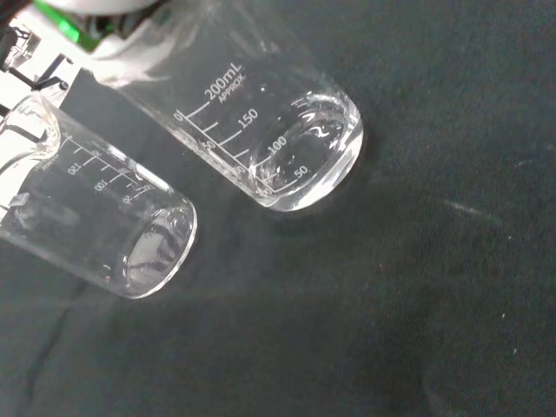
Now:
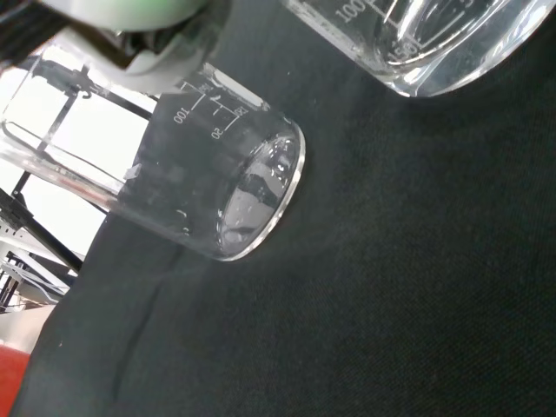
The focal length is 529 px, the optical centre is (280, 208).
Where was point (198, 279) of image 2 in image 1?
[106, 309]
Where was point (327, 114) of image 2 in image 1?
[214, 198]
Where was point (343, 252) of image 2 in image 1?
[222, 303]
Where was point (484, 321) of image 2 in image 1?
[295, 350]
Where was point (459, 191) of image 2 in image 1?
[290, 276]
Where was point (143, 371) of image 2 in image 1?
[57, 379]
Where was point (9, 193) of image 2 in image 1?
out of view
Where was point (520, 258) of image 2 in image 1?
[314, 319]
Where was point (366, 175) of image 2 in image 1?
[238, 253]
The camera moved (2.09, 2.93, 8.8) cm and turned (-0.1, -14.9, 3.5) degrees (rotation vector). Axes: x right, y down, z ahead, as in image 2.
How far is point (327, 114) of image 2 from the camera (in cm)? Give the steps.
Match in image 1: (214, 198)
Lens distortion: small
With the camera's turn undone = (214, 198) rotated by (0.1, 14.9, -3.5) degrees = (352, 197)
Disparity in y = 197 - 114 = 83 px
Pixels from centre = 197 - 208 = -11 px
Depth = (focal length * move down - pixels from centre * move ahead) / disparity = (529 * 2.93 - (-11) * 8.8) / 83 = (1549.97 - (-96.8)) / 83 = 1646.77 / 83 = 19.8 cm
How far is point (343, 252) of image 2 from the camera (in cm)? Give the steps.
Match in image 1: (222, 303)
Lens distortion: small
With the camera's turn undone = (222, 303) rotated by (0.1, 14.9, -3.5) degrees = (366, 302)
Disparity in y = 302 - 252 = 50 px
Pixels from centre = 302 - 208 = 94 px
Depth = (focal length * move down - pixels from centre * move ahead) / disparity = (529 * 2.93 - 94 * 8.8) / 50 = (1549.97 - 827.2) / 50 = 722.77 / 50 = 14.5 cm
